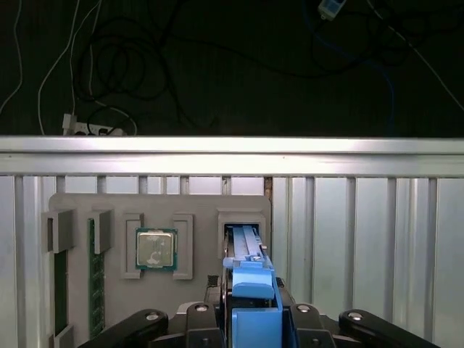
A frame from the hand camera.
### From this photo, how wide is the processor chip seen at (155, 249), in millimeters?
36 mm

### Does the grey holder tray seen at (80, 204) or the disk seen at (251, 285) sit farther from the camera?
the grey holder tray

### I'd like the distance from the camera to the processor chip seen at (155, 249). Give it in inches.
10.1 in

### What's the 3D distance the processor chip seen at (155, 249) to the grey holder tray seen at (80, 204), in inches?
3.3 in

